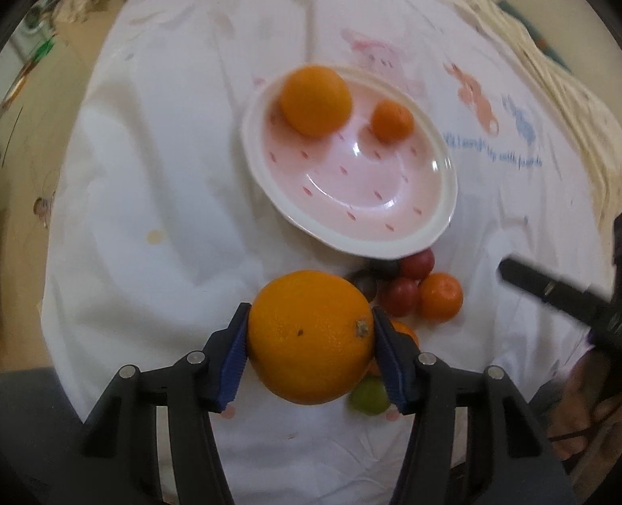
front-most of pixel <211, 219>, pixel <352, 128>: pixel <211, 219>
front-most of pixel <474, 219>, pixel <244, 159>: pixel <244, 159>
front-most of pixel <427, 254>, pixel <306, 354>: pixel <306, 354>
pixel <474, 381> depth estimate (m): 0.063
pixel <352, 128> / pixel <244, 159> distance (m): 0.112
